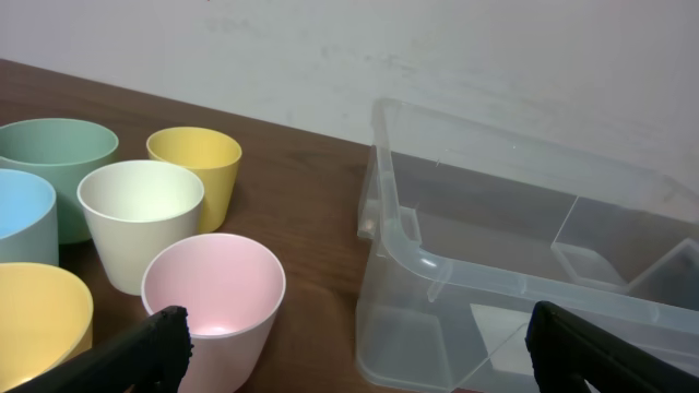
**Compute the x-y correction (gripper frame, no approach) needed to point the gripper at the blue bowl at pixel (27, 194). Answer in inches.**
8.4 in to the left; 1.1 in down.

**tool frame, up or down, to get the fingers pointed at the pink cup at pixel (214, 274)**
Down.

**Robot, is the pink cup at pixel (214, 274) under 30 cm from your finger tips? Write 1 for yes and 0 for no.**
1

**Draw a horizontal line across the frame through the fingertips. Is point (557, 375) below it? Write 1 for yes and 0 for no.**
1.

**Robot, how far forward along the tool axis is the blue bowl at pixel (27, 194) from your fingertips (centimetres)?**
Approx. 13.7 cm.

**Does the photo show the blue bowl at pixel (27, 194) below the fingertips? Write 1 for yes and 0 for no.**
0.

